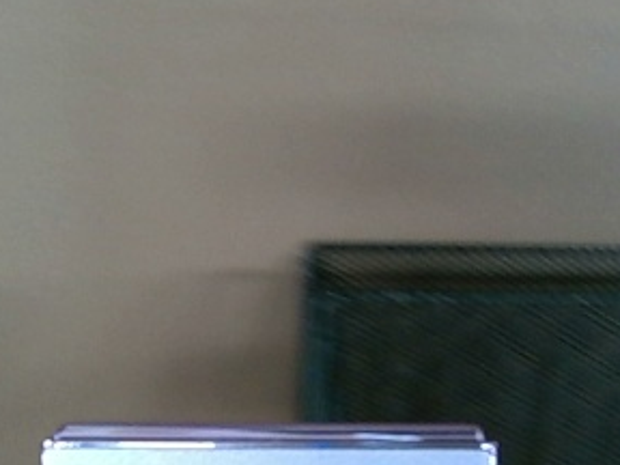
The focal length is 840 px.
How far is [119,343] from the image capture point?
33.9 centimetres

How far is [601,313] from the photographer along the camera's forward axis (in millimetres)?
363

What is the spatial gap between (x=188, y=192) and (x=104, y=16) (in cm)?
7.0

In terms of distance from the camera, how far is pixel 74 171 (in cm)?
32.2

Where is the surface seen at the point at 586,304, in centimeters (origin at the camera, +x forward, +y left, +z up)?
(36.1, -12.1, -3.2)

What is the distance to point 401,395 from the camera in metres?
0.357

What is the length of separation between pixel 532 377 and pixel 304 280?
0.371 ft

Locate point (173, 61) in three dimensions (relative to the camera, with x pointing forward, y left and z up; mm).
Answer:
(319, 50, 63)

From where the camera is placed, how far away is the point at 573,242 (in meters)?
0.357

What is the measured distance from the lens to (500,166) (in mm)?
345

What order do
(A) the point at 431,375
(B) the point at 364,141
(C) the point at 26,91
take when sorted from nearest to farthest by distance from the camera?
(C) the point at 26,91 < (B) the point at 364,141 < (A) the point at 431,375

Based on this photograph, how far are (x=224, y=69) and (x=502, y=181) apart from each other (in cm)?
12.1

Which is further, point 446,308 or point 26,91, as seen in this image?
point 446,308

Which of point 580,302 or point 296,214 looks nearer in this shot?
point 296,214

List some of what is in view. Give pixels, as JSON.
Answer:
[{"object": "mesh basket", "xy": [567, 427]}]

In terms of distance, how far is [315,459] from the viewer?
0.134m

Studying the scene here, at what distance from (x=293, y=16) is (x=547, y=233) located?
13.8 centimetres

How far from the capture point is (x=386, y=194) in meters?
0.341
